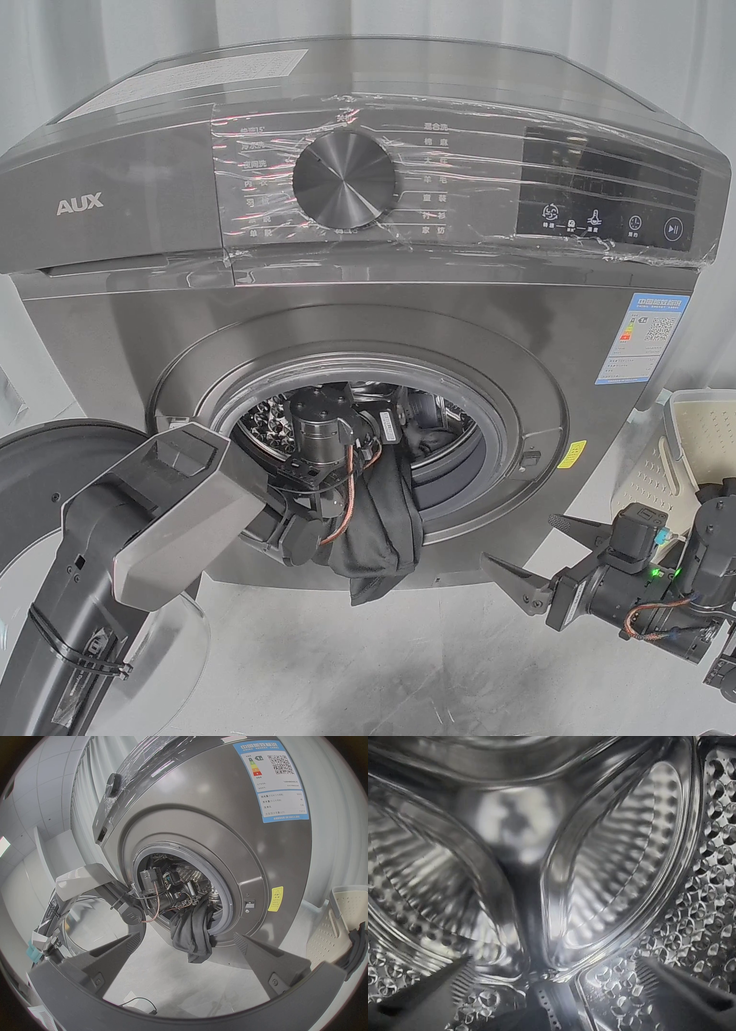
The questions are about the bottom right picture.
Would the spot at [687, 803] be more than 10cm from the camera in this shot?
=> Yes.
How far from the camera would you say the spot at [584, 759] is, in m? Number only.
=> 0.177
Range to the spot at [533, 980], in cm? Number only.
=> 30.8
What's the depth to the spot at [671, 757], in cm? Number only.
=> 19.9
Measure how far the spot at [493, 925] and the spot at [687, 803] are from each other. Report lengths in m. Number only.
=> 0.310
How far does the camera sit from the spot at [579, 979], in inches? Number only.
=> 12.4
